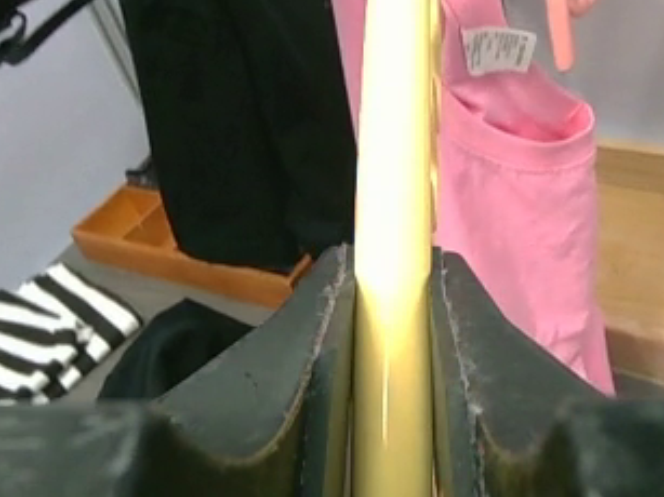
Prompt: whats closer to the camera pixel x=22, y=46 or pixel x=130, y=197
Response: pixel x=22, y=46

Prompt: what is distance between pixel x=74, y=323 and pixel x=22, y=130
In cm, please. Spell it out.
Response: thirty centimetres

Prompt: How far into the scene is pixel x=74, y=323, counting from the camera, in cm? Spell it out.
Response: ninety-four centimetres

Prompt: Give me the depth of pixel x=22, y=130. In cm, please. Spell it out.
Response: one hundred ten centimetres

Prompt: Between pixel x=22, y=46 and pixel x=351, y=433, how far is it, in cm? Spell it out.
Response: thirty centimetres

Prompt: In three-dimensional space, how far apart are pixel x=130, y=197 and pixel x=615, y=150, in cm? Spell it out.
Response: fifty-eight centimetres

Prompt: What's the camera's distance to pixel x=351, y=433, in cm? Spell it out.
Response: twelve centimetres

